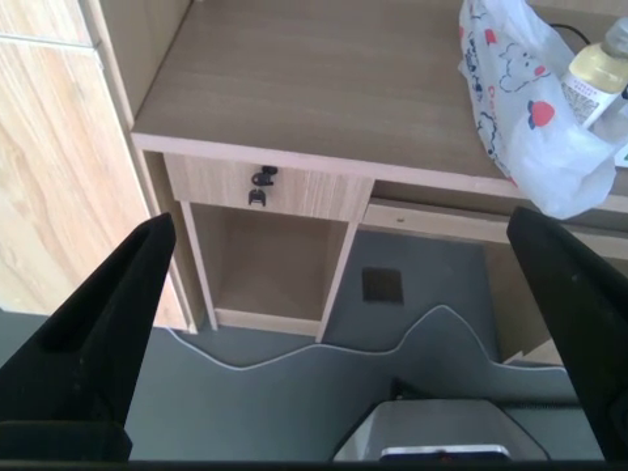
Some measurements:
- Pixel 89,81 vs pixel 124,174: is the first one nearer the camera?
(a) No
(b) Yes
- b
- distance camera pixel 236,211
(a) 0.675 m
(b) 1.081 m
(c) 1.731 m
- b
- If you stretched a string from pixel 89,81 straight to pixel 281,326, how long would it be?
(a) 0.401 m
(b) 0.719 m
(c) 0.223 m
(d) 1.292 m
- b
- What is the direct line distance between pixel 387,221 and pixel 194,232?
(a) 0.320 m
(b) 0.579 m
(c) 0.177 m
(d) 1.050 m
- a
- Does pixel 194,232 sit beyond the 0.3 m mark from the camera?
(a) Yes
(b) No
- a
